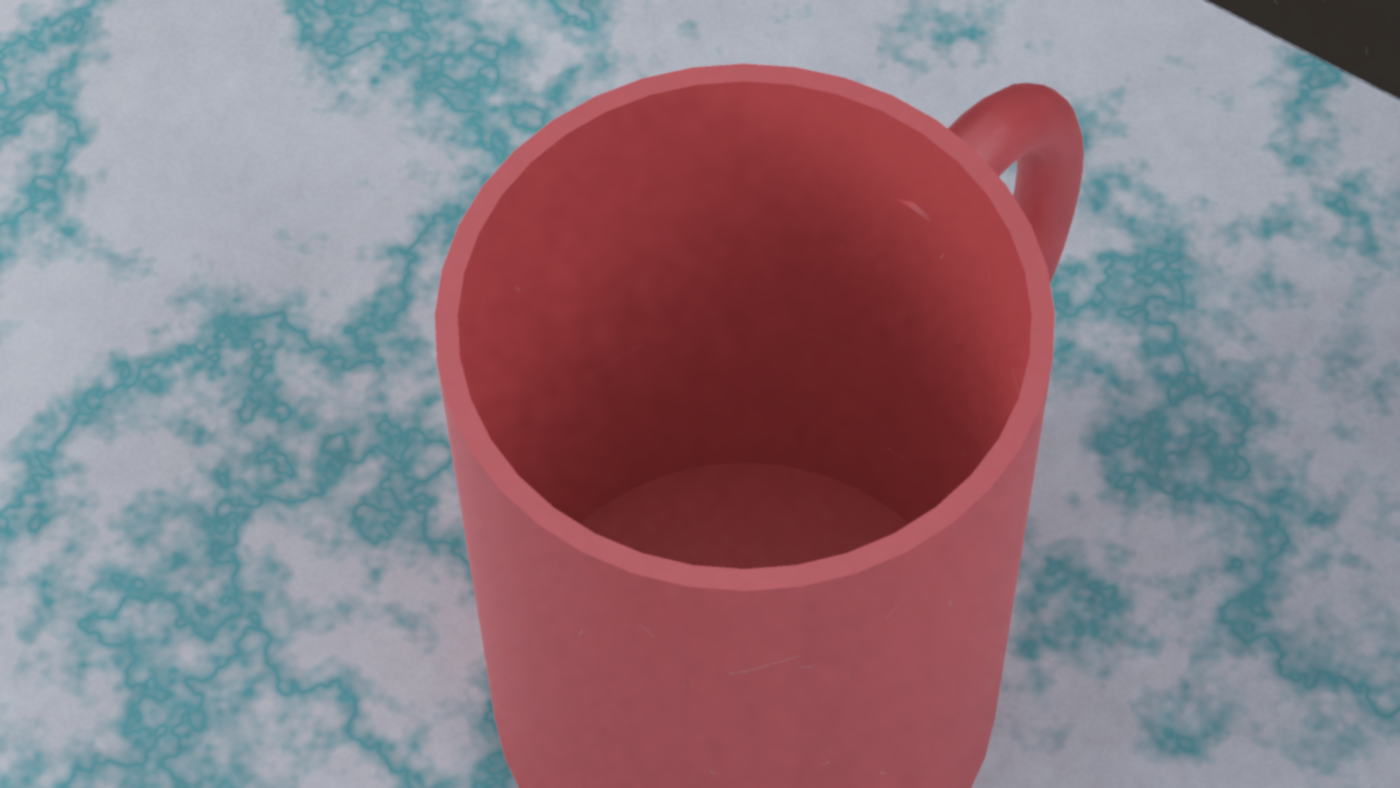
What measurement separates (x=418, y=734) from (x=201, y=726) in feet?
0.113

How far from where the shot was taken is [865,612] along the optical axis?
0.401m

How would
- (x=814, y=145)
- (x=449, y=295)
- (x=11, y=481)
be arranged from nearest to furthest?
(x=449, y=295), (x=814, y=145), (x=11, y=481)

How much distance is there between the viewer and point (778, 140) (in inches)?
17.32

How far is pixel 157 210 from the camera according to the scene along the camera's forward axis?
55.1 centimetres

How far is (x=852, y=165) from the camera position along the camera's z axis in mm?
440

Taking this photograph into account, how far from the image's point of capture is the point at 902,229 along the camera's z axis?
44.6 cm

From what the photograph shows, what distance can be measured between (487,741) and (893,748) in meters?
0.082

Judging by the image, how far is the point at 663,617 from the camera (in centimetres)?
39.9

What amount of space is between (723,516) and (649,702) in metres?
0.095

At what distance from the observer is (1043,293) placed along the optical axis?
1.348 feet

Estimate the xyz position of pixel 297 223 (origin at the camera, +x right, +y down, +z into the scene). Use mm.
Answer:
(-70, -30, 549)

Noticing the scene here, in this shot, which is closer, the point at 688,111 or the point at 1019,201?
the point at 688,111

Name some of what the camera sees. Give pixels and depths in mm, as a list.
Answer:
- mug (752, 416): 506 mm

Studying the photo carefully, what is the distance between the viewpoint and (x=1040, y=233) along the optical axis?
19.03 inches

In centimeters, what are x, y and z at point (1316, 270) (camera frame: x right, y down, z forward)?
(10.5, -2.1, 54.2)

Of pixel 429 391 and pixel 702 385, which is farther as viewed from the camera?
pixel 429 391

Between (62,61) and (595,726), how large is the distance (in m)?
0.195
